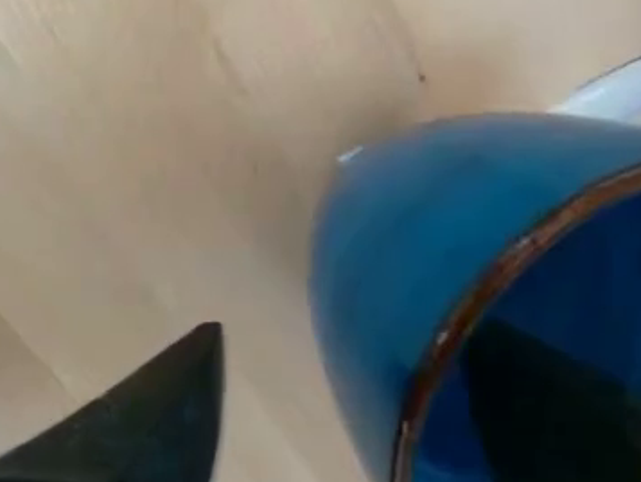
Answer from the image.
- estimated depth of the point at (426, 87) (centimeters): 16.8
- the point at (182, 380) depth (centimeters): 7.8
- the point at (575, 403) vs the point at (4, 249) farther: point at (4, 249)
- closer to viewer the point at (591, 376) vs the point at (43, 360): point at (591, 376)
- the point at (553, 427) distance to camera (centimeters): 7.5
- 3D dist the point at (575, 403) to the point at (591, 376) (centimeters): 1.0
